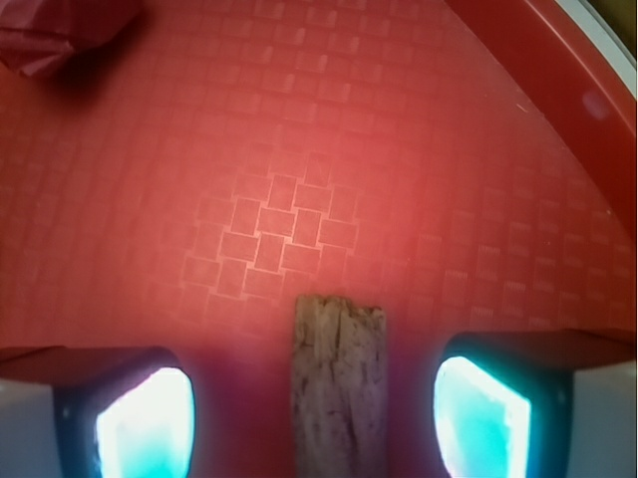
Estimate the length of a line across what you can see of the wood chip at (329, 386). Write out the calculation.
Actual span ≈ 2.3 cm
Edges: (291, 386), (386, 386)
Span in the image = 386 - 291 = 95 px
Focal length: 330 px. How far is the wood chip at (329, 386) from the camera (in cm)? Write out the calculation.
Distance = focal length × actual span / span in the image = 330 × 2.3 / 95 = 8.0 cm
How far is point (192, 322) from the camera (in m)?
0.09
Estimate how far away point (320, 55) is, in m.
0.10
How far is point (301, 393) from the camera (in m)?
0.08
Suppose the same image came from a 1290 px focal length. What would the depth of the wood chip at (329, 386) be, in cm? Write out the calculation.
Distance = focal length × actual span / span in the image = 1290 × 2.3 / 95 = 31.2 cm
